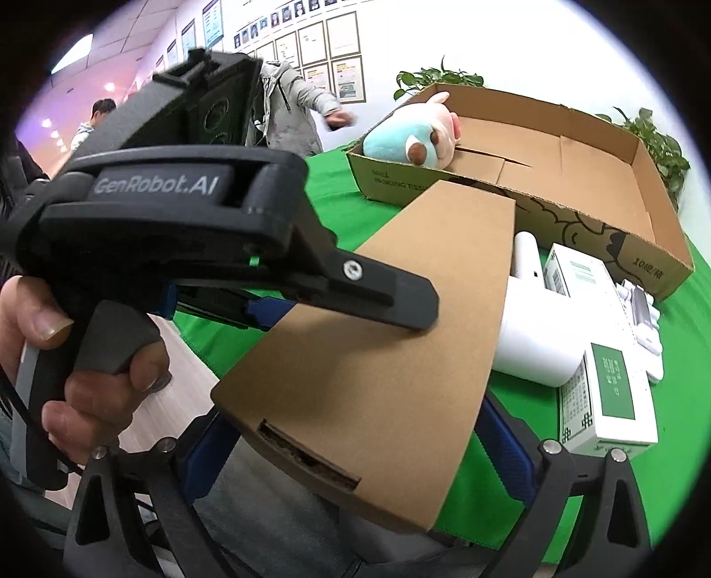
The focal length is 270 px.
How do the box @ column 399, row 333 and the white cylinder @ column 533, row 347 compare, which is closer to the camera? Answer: The box.
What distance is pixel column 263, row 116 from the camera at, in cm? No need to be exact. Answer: 100 cm.
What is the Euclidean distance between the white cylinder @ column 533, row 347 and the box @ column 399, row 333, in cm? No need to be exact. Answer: 9 cm.
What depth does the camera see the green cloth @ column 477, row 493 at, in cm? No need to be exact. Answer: 11 cm.
